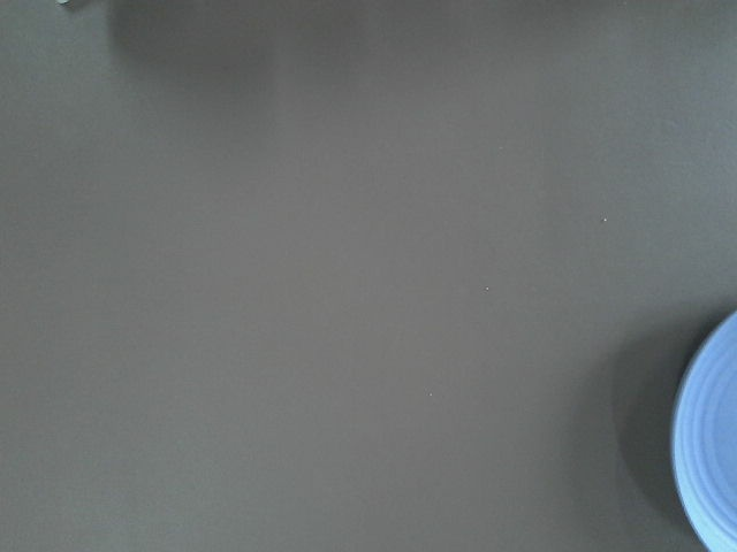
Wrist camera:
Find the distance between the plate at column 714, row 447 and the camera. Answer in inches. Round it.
15 in.

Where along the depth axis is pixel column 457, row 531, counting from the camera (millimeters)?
380 mm.

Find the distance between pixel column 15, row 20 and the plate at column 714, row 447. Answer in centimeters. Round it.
58 cm.

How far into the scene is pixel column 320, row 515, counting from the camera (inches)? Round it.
15 in.

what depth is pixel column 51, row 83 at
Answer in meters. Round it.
0.38 m.

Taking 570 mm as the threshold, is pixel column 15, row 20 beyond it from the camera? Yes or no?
No.

